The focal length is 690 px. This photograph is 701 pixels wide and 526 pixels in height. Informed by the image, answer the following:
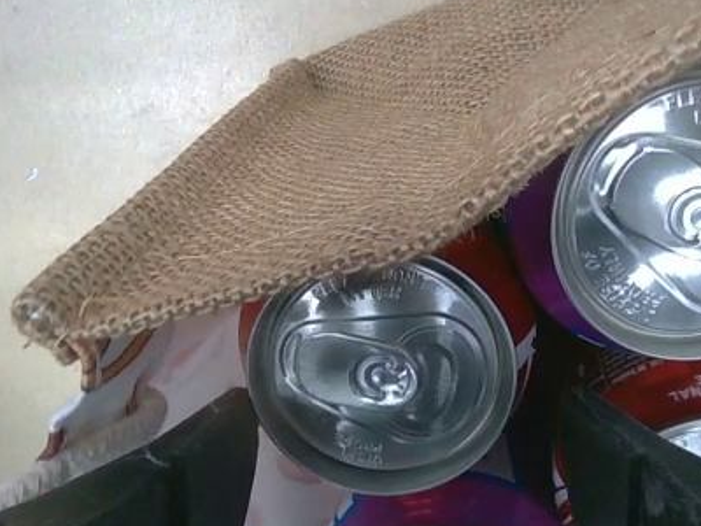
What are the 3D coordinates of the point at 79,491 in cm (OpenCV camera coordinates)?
(-3.6, 3.1, 9.2)

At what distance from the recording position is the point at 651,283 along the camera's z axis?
0.12 m

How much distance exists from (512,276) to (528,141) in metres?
0.05

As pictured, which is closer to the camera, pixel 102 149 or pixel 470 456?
pixel 470 456

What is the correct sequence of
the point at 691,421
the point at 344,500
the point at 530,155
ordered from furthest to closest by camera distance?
the point at 344,500 → the point at 691,421 → the point at 530,155

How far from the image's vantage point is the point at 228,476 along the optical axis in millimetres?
124

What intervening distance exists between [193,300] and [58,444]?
1.97 inches

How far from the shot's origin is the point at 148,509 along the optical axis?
89 mm

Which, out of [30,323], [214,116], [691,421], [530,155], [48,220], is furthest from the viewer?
[48,220]

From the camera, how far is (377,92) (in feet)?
0.68

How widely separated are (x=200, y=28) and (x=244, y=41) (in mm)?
16

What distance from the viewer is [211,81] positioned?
9.82 inches

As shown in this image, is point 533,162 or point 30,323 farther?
point 30,323

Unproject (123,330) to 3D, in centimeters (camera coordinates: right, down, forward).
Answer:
(-3.4, 1.0, 10.6)

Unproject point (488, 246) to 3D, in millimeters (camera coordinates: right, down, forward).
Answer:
(27, -3, 135)

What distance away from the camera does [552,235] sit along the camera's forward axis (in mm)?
122

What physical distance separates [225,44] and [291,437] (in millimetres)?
153

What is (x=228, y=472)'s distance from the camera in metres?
0.12

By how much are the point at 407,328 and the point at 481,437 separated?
0.03 meters

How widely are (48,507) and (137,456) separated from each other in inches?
0.77

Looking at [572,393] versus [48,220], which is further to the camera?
[48,220]

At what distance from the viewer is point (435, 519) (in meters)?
0.15

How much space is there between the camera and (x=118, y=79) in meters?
0.26
